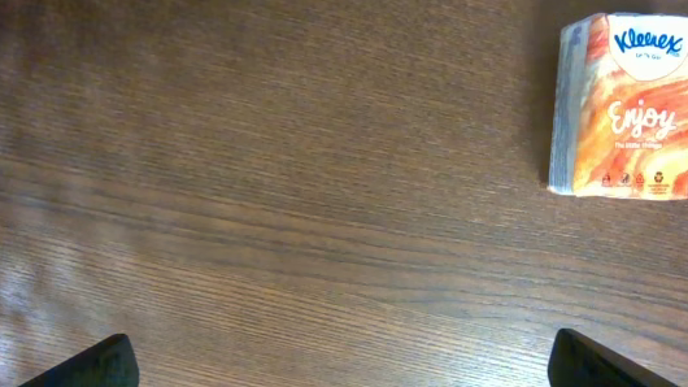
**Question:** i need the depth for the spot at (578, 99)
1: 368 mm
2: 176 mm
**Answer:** 2: 176 mm

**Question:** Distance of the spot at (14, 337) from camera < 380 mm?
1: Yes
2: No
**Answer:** 1: Yes

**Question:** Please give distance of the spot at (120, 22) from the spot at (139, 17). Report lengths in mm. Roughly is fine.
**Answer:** 9 mm.

